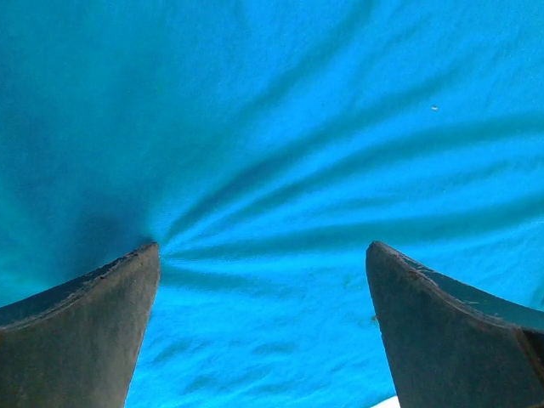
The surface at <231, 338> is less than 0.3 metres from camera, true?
yes
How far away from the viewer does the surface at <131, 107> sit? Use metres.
0.125 metres
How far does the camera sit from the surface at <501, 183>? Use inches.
10.0 inches
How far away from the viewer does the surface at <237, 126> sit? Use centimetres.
14.7 centimetres
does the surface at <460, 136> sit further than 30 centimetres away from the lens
no
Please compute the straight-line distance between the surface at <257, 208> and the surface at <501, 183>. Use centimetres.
18.7 centimetres
